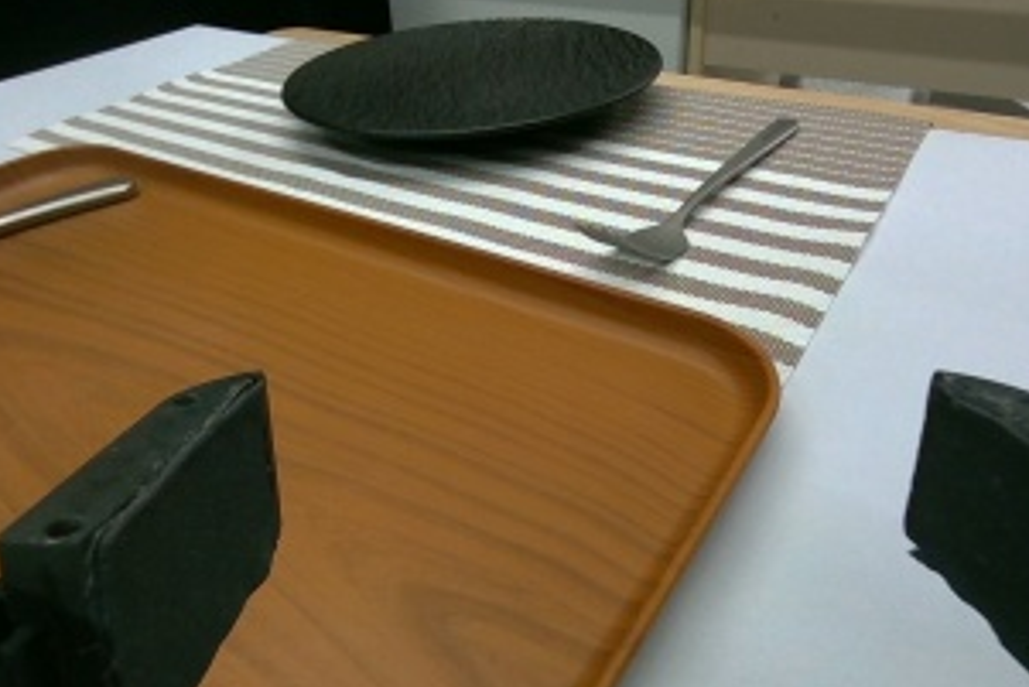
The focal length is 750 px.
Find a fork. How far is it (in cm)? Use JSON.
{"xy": [661, 244], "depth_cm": 28.3}
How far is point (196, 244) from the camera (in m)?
0.303
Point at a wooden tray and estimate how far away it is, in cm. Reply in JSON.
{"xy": [524, 418], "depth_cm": 20.7}
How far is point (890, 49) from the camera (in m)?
1.264
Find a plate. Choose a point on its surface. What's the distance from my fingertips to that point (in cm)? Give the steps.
Where the fingertips would meet: pixel (584, 401), depth ≈ 11.2 cm
Plate: pixel (480, 76), depth ≈ 44.2 cm
Ahead = object depth - fingertip depth = 44.2 - 11.2 = 33.0 cm
Right of the fingertips ≈ -3.6 cm
Down from the fingertips ≈ -17.4 cm
Straight-line distance = √(ahead² + right² + down²) = √(33.0² + (-3.6)² + (-17.4)²) = 37.5 cm
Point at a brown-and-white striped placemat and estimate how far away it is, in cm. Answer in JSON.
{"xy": [497, 196], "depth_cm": 32.7}
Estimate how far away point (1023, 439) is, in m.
0.078
